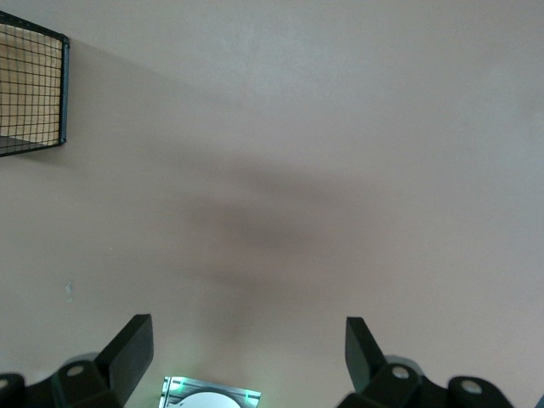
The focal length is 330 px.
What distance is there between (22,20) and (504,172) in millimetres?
712

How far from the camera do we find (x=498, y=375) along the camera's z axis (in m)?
0.672

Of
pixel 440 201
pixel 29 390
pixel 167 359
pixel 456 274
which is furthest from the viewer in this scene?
pixel 167 359

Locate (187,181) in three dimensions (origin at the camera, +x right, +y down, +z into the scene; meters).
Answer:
(-0.141, -0.039, 0.535)

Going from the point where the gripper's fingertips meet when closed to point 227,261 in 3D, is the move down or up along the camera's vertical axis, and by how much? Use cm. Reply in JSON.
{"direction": "down", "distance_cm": 3.9}

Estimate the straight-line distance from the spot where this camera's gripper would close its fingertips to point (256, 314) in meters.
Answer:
0.474

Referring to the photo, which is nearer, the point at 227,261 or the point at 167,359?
the point at 227,261

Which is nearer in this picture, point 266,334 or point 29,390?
point 29,390

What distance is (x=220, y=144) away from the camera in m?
0.518

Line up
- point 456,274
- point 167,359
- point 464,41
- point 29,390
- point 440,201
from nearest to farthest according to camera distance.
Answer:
point 29,390 → point 464,41 → point 440,201 → point 456,274 → point 167,359

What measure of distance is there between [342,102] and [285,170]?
136 mm

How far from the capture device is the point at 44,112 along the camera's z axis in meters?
0.480

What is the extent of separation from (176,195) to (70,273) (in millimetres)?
248

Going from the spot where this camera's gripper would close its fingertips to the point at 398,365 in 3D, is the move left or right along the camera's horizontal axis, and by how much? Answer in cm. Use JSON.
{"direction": "right", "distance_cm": 5.2}

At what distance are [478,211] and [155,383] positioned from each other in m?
0.696

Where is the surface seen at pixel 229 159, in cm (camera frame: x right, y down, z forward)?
(-7.2, -7.3, 52.5)

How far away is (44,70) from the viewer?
46.4 centimetres

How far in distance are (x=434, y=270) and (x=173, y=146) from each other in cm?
50.3

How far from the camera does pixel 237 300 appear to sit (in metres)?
0.604

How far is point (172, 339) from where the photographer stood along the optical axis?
627 mm

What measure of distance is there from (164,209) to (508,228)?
0.597m

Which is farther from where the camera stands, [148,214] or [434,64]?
[148,214]

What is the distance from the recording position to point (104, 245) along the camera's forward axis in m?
0.565

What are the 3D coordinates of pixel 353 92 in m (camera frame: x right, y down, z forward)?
(0.120, -0.172, 0.499)

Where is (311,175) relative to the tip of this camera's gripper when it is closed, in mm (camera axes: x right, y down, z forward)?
(71, -108, 372)

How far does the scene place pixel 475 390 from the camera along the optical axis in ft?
0.306

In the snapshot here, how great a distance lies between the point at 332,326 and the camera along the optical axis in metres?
0.627
